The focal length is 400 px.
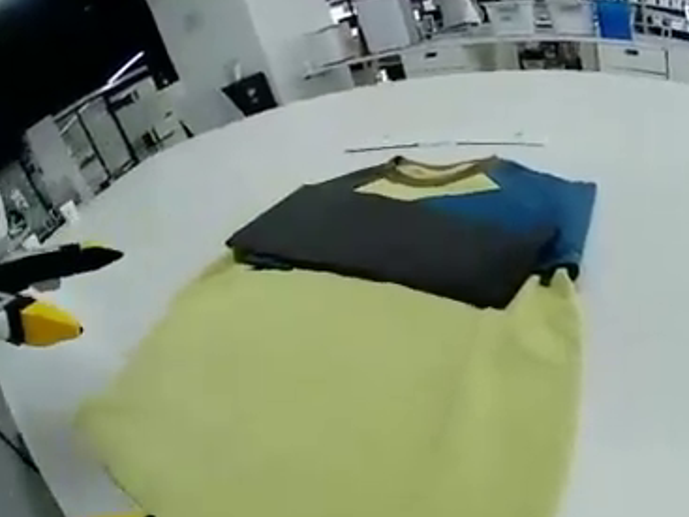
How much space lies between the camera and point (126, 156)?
206.50 inches

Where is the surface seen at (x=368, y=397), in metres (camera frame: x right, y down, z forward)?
(0.013, 0.076, 0.208)

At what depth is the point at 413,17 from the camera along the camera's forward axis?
2.26 meters

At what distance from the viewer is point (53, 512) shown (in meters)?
0.20

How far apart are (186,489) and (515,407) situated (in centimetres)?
19.2

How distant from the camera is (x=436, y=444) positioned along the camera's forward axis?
0.560 ft

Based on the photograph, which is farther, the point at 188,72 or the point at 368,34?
the point at 188,72

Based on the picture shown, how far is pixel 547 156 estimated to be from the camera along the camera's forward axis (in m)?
0.41

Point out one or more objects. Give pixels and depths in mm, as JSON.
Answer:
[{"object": "template", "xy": [445, 145], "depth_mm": 509}]

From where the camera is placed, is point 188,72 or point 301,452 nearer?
point 301,452

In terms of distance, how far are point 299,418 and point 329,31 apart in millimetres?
2678

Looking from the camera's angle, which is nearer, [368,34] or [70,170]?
[368,34]

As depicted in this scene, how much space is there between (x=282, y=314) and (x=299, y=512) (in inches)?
6.30

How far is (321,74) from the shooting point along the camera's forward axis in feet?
9.14

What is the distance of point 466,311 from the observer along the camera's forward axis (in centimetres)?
24.0

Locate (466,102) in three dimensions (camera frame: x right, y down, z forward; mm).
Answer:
(222, -306, 693)

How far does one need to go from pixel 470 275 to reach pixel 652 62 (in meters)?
2.23

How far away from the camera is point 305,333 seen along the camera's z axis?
0.27m
